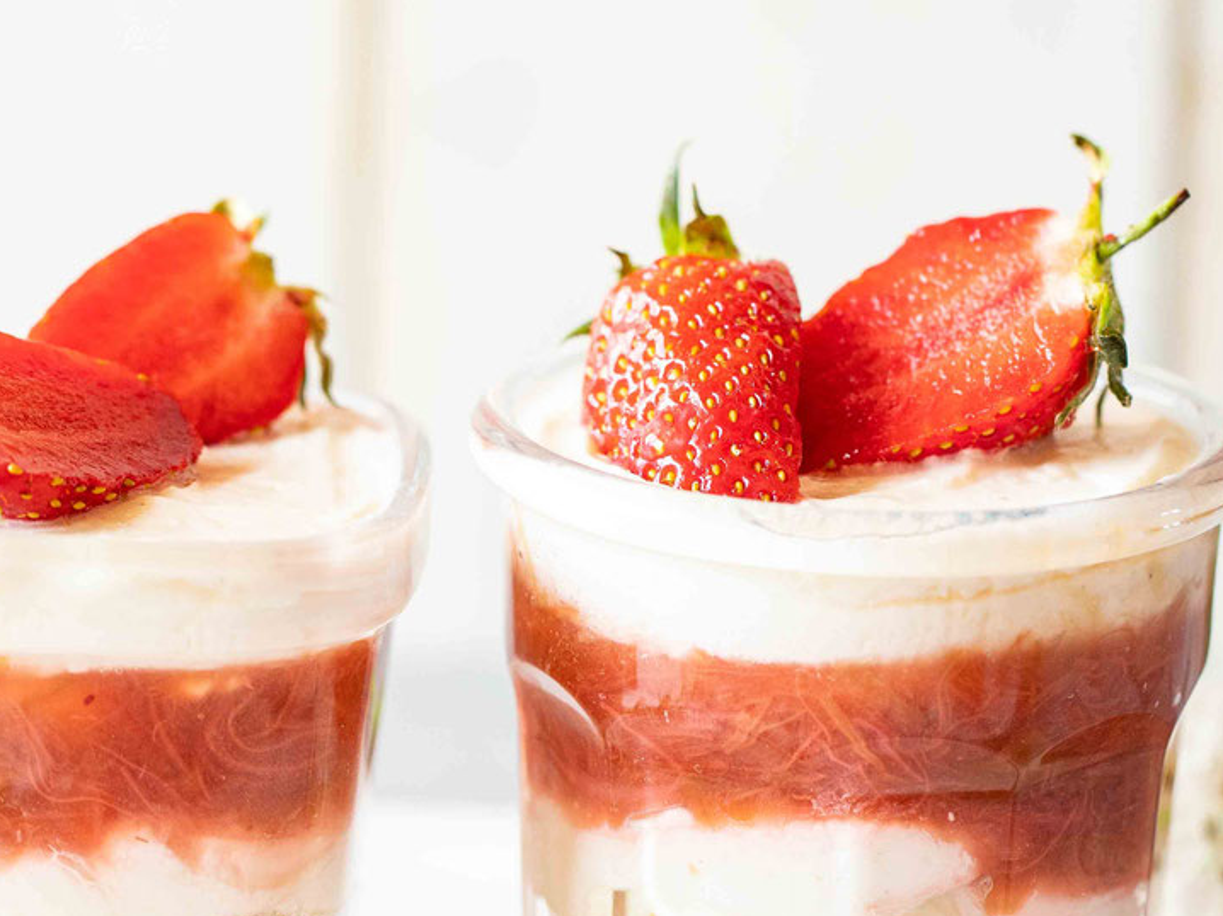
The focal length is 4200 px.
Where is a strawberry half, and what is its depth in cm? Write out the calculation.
Location: (968, 336)
Endpoints: (804, 428), (1188, 198)
Apparent size = sqrt((1188 - 804)^2 + (428 - 198)^2) = 448 px
Physical size: about 5.0 cm
Distance = focal length * physical size / apparent size = 4200 * 5.0 / 448 = 46.9 cm
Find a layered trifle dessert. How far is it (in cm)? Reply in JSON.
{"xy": [849, 724], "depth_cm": 44.7}
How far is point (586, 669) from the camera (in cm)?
45.9
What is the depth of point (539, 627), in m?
0.47
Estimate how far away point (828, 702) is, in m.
0.45
